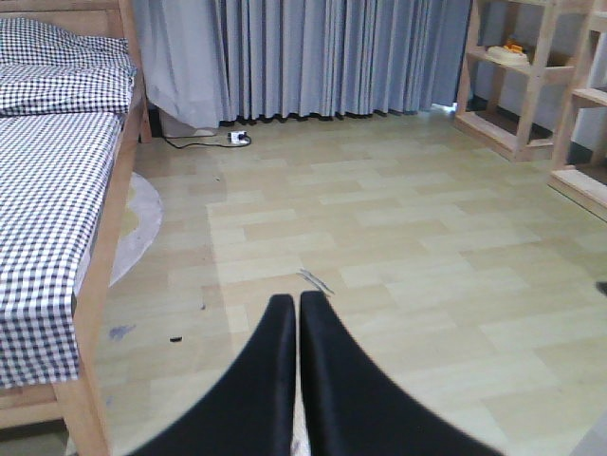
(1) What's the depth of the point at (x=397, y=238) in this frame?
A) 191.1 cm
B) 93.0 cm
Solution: A
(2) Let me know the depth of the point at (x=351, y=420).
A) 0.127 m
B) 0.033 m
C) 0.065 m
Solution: C
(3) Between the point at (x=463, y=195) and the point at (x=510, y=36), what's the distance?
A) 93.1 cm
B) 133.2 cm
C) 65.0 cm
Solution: B
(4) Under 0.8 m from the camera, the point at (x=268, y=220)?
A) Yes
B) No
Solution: B
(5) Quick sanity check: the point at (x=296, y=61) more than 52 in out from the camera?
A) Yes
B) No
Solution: A
